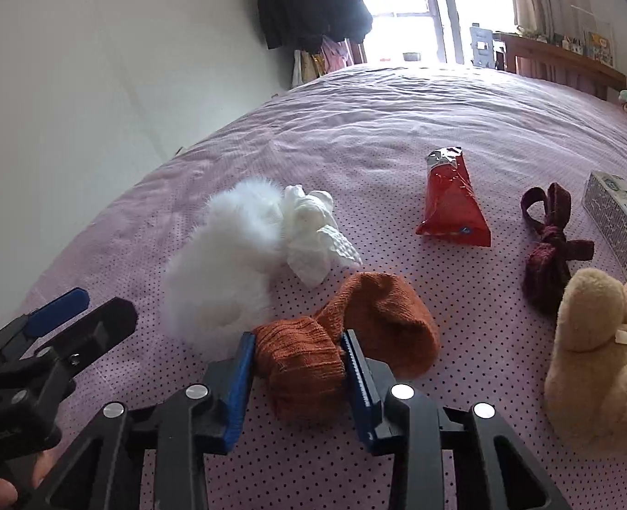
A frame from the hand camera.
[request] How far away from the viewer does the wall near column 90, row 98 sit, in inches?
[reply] Around 30.5 inches.
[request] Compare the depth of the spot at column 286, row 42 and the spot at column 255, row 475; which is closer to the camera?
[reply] The spot at column 255, row 475.
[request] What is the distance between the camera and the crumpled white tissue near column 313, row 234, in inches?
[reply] Around 6.2 inches.
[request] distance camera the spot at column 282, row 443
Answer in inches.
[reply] Around 4.0 inches.
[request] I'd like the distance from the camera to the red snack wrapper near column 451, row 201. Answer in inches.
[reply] Around 6.5 inches.
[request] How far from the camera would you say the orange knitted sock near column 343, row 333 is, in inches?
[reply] Around 4.3 inches.
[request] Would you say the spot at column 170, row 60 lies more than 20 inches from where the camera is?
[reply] Yes.
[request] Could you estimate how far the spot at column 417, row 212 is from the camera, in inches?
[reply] Around 7.7 inches.
